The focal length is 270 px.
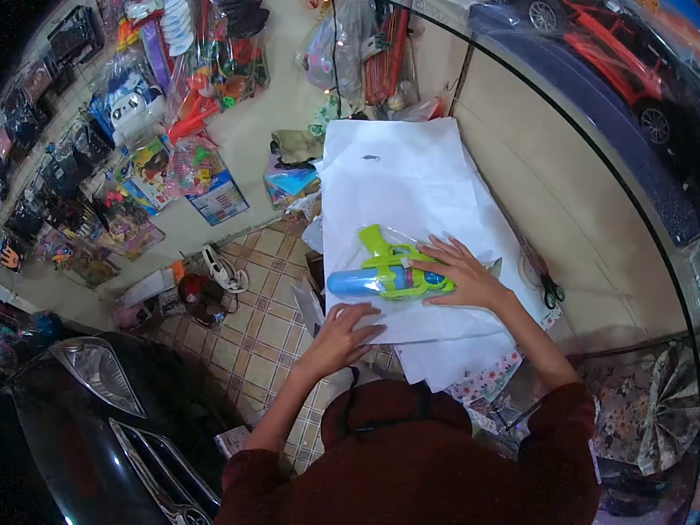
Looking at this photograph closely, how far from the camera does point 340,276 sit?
1.618ft

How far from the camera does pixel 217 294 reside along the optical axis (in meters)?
1.46

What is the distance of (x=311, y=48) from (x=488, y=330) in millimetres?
849

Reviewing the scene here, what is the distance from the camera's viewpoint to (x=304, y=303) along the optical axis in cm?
134.4

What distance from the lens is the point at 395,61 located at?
497mm

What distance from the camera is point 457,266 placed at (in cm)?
41.7

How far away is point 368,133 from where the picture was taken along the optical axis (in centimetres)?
56.5

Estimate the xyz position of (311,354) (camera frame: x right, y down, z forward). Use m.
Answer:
(-0.062, 0.141, 0.396)

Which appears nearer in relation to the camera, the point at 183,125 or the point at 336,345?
the point at 336,345

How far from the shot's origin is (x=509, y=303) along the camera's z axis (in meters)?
0.38

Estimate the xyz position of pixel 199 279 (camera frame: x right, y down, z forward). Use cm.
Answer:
(-89.0, 10.2, 140.3)

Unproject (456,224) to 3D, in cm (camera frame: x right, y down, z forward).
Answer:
(21.9, -7.9, 51.9)

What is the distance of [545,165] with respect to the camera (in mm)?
363

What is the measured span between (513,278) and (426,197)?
0.823 feet

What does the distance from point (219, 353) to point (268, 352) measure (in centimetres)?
33.2

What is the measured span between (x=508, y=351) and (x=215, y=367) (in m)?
1.55

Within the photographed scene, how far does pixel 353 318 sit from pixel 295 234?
1300mm

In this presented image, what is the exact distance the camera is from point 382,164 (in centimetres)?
56.4

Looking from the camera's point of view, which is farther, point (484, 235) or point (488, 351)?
point (484, 235)

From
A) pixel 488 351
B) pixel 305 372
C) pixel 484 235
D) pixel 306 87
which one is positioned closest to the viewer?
pixel 305 372

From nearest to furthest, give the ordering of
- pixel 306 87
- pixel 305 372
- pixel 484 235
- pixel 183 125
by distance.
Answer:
pixel 305 372
pixel 484 235
pixel 183 125
pixel 306 87

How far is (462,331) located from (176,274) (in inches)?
66.62

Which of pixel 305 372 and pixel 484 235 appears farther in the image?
pixel 484 235
